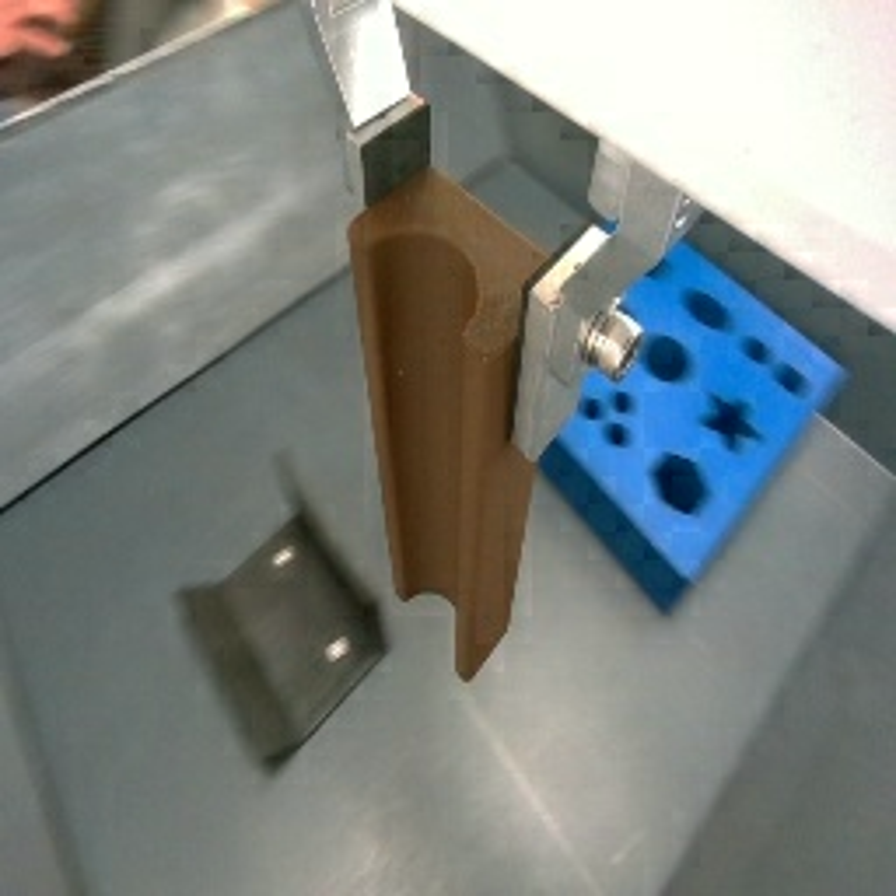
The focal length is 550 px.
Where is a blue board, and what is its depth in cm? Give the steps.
Location: (659, 463)
Opposite edges: (596, 526), (758, 306)
Apparent size = sqrt((758 - 596)**2 + (526 - 306)**2) = 273 px
Real size ~ 22.8 cm
Depth = focal length * real size / apparent size = 550 * 22.8 / 273 = 45.9 cm
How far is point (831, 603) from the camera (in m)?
0.427
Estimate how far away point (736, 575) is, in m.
0.438
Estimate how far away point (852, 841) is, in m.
0.304
